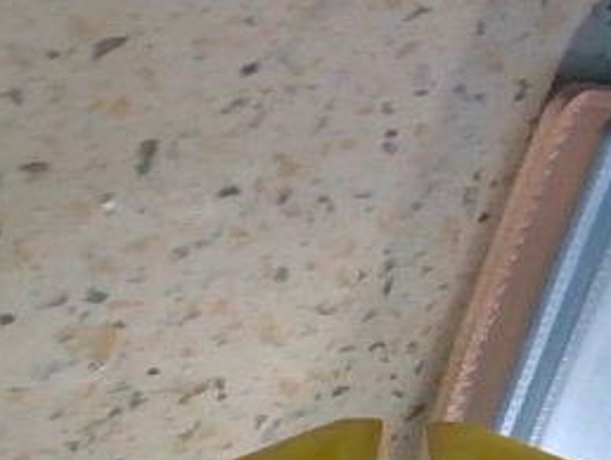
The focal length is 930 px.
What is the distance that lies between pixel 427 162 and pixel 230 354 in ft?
0.124

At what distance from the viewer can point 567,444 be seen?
175mm

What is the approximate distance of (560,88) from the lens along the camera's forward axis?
0.139m

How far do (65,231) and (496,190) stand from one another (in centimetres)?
6.8

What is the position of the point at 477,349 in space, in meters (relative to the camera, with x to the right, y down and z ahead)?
(0.028, 0.019, 0.151)

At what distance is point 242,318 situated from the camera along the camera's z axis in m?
0.125

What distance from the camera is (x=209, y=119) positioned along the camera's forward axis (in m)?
0.106

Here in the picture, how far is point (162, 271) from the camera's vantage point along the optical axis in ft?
0.373

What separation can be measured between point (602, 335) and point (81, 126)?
0.339 ft

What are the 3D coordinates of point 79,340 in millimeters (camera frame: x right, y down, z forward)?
(-26, 12, 112)

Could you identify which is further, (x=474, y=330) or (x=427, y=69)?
(x=474, y=330)

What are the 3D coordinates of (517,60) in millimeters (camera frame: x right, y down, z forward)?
(31, -24, 130)

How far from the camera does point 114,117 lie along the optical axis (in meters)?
0.099

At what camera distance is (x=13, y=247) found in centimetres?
10.1

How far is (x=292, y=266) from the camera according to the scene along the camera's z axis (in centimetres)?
12.6

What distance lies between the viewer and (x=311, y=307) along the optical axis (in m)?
0.132

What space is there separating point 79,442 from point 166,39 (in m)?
0.053

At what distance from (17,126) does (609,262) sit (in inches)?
3.92

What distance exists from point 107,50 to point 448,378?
0.085m
